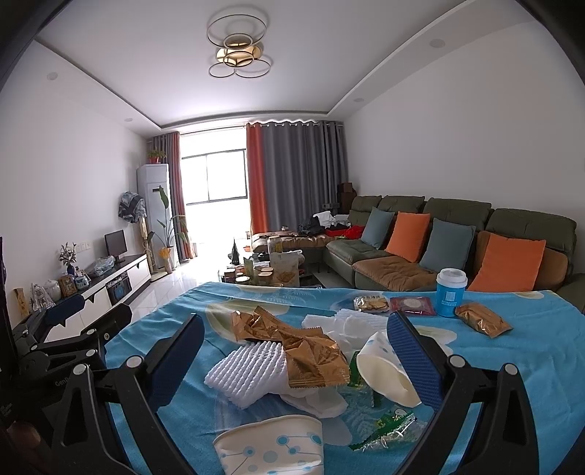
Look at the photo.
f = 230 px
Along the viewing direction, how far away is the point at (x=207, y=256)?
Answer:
3.53 m
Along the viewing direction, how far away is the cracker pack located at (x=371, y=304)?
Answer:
0.36 m
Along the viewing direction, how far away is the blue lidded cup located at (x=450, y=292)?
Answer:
0.28 m
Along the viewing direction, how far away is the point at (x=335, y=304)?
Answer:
0.38 m
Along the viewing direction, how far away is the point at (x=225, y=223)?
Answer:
3.66 m
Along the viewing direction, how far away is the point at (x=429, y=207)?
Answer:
1.55 m
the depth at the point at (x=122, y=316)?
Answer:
0.13 m
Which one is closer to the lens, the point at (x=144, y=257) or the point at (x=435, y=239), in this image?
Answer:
the point at (x=435, y=239)
